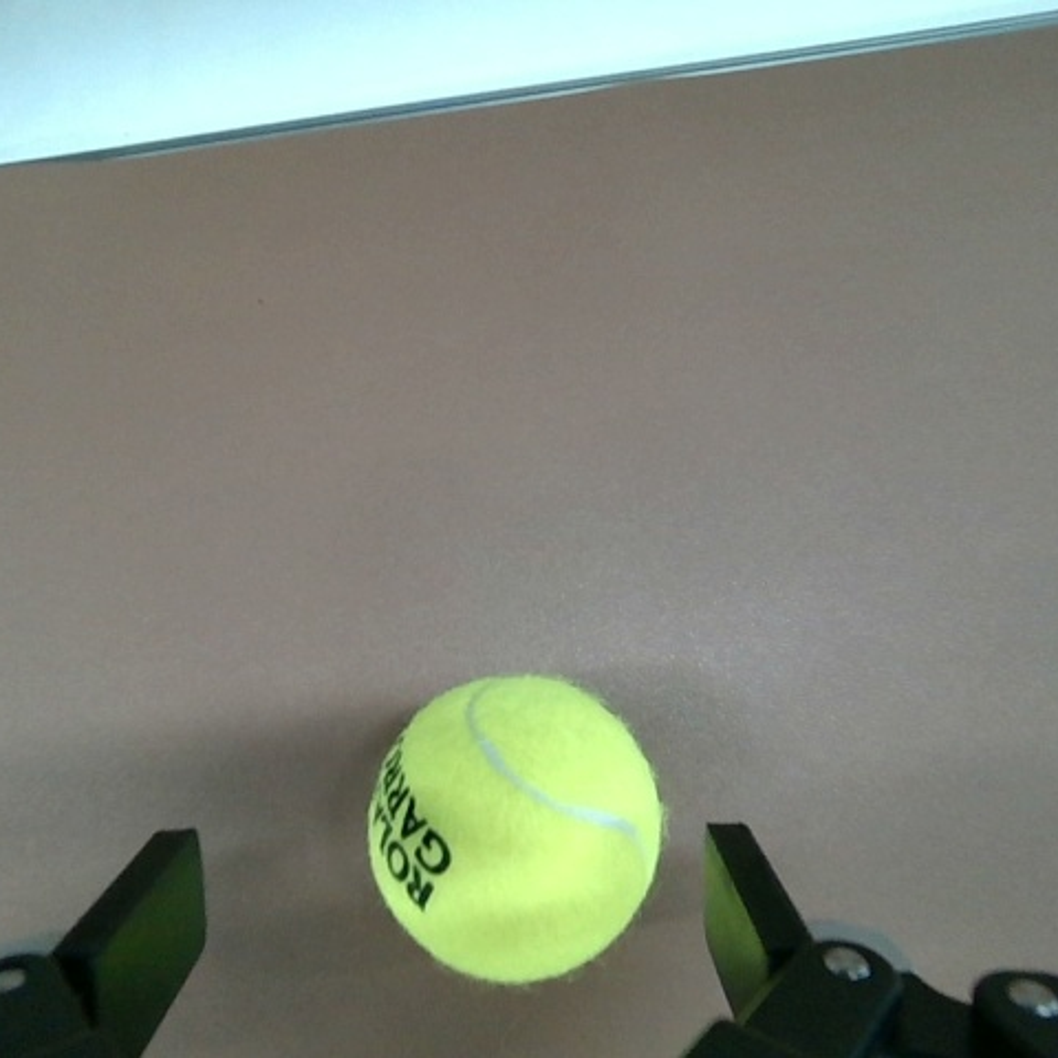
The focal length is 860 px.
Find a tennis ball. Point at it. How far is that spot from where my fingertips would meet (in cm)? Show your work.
Where the fingertips would meet: pixel (453, 843), depth: about 16.4 cm
Tennis ball: pixel (516, 810), depth: about 17.9 cm
Ahead = object depth - fingertip depth = 17.9 - 16.4 = 1.5 cm
Right of the fingertips: about 1.2 cm
Down from the fingertips: about -0.2 cm
Straight-line distance = sqrt(ahead^2 + right^2 + down^2) = sqrt(1.5^2 + 1.2^2 + (-0.2)^2) = 1.9 cm
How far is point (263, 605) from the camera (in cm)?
24.5
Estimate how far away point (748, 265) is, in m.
0.262
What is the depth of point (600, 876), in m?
0.180
